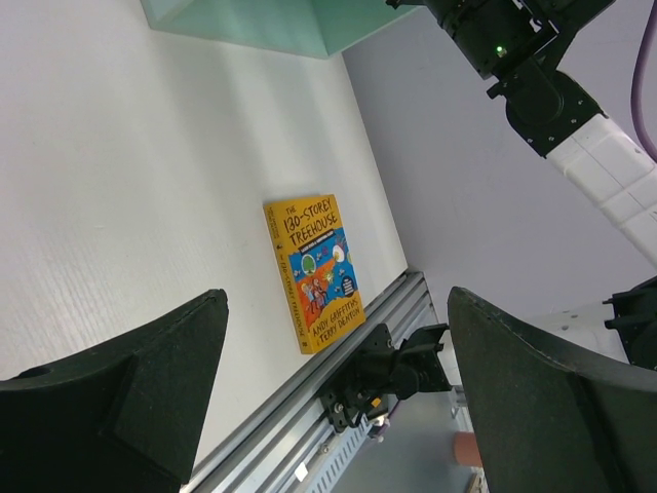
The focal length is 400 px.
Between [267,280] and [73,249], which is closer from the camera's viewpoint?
[73,249]

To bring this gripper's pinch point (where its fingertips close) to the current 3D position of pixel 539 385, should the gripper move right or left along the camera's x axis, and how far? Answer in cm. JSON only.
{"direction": "right", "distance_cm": 4.0}

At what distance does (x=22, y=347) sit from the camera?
284 mm

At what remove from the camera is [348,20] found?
25.52 inches

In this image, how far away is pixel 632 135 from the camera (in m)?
0.597

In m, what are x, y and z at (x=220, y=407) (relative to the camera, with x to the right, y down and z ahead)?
(-0.116, 0.164, 0.408)

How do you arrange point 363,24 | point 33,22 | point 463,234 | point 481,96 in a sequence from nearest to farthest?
point 33,22 → point 363,24 → point 481,96 → point 463,234

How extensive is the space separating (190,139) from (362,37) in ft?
1.205

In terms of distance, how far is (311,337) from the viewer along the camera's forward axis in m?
0.511

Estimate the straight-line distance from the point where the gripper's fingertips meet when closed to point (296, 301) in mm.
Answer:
366

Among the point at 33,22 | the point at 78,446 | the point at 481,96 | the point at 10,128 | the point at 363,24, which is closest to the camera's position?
the point at 78,446

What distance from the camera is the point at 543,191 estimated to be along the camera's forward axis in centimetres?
69.2

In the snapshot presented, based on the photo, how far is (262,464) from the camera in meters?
0.436

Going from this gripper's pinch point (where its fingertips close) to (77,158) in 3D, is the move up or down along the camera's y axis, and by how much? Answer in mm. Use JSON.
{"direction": "up", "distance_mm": 94}

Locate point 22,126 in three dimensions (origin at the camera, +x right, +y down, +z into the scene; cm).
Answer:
(-24.2, -9.3, 30.8)

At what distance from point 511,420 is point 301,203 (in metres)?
0.467

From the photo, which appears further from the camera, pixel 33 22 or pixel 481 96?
pixel 481 96

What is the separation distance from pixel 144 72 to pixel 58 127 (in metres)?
0.114

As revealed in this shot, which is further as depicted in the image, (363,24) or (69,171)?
(363,24)

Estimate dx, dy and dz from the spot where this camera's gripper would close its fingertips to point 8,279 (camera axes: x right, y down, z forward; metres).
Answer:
(-0.234, 0.004, 0.135)

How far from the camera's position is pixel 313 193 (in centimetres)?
59.9

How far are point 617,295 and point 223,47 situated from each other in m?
0.534

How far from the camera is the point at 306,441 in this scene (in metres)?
0.497

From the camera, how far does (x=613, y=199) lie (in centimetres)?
34.4

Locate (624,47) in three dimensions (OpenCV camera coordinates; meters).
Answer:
(0.427, -0.293, 0.582)

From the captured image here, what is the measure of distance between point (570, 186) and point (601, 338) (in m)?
0.369

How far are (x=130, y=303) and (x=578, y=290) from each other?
722 mm
